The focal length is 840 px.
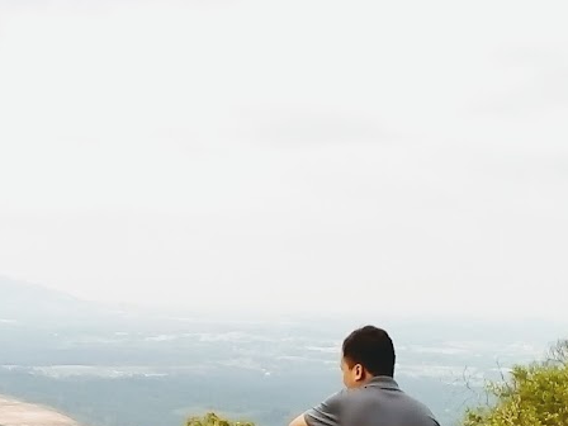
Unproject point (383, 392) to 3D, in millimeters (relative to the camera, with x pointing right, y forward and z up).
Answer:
(513, 4598, -940)

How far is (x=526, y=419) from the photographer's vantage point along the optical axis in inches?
321

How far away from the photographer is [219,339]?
221 feet

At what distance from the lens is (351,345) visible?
4.78 m

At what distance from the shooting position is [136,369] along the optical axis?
52.9m

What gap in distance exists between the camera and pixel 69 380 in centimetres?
5239

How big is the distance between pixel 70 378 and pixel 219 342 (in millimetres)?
13860

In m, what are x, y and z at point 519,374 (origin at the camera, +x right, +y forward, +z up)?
(2.57, 9.73, -1.77)

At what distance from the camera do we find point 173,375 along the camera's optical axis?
48.7 meters

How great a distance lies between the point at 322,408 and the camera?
4.69m

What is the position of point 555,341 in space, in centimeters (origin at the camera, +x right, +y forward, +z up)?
(398, 1302, -187)

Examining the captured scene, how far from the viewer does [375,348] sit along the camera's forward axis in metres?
4.76

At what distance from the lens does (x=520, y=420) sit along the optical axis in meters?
8.20
